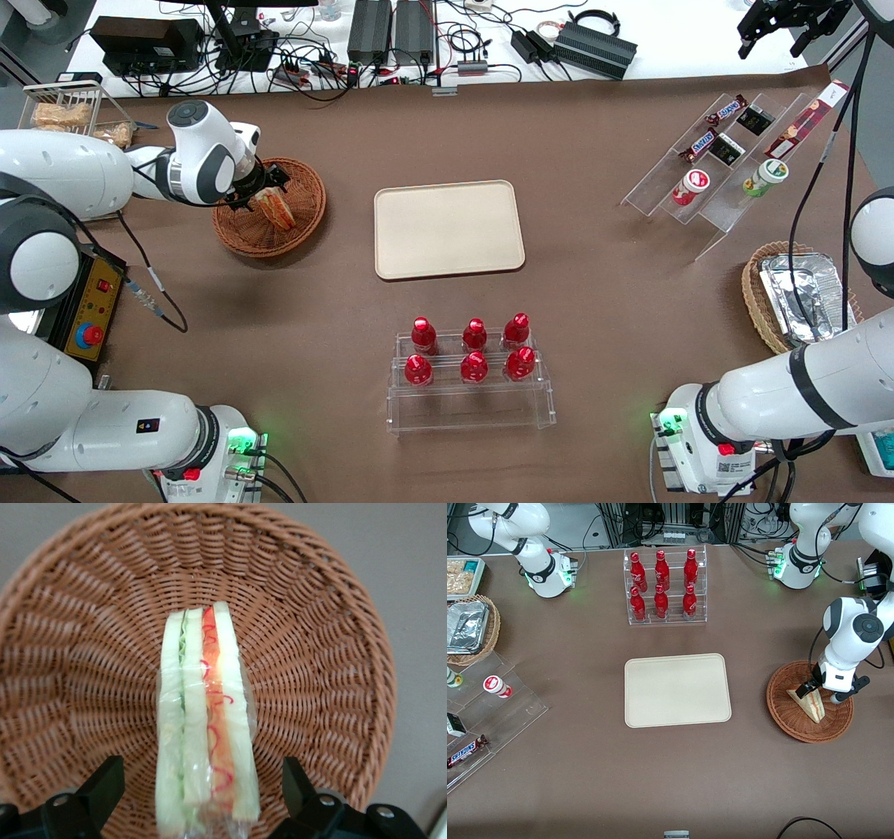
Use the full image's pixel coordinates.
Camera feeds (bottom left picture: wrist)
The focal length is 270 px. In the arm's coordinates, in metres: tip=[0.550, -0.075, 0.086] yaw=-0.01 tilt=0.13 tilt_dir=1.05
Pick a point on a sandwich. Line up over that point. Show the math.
Sandwich: at (202, 727)
Going straight down, the gripper lands at: (205, 761)
Offset right in the picture ≈ -0.001 m
Offset up in the picture ≈ 0.026 m
Picture right, in the arm's axes = (cos(yaw), sin(yaw)) = (cos(-0.01), sin(-0.01)) = (1.000, -0.010)
Picture up, in the arm's axes = (-sin(yaw), cos(yaw)) = (0.010, 1.000)
Move = offset right × picture right + offset up × picture up = -0.001 × (1.000, -0.010) + 0.026 × (0.010, 1.000) = (-0.001, 0.026) m
New position = tip + move = (0.550, -0.075) + (-0.001, 0.026) = (0.549, -0.049) m
Length of the move = √((-0.001)² + 0.026²) = 0.026 m
Lined up before the move (within 0.02 m)? 0.026 ≥ 0.02, so no
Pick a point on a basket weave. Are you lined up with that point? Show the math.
Basket weave: at (314, 664)
Going straight down, the gripper lands at: (205, 761)
Offset right in the picture ≈ 0.093 m
Offset up in the picture ≈ 0.056 m
Picture right, in the arm's axes = (cos(yaw), sin(yaw)) = (cos(-0.01), sin(-0.01)) = (1.000, -0.010)
Picture up, in the arm's axes = (-sin(yaw), cos(yaw)) = (0.010, 1.000)
Move = offset right × picture right + offset up × picture up = 0.093 × (1.000, -0.010) + 0.056 × (0.010, 1.000) = (0.094, 0.055) m
New position = tip + move = (0.550, -0.075) + (0.094, 0.055) = (0.644, -0.020) m
Length of the move = √(0.094² + 0.055²) = 0.109 m
Lined up (within 0.02 m)? 0.109 ≥ 0.02, so no
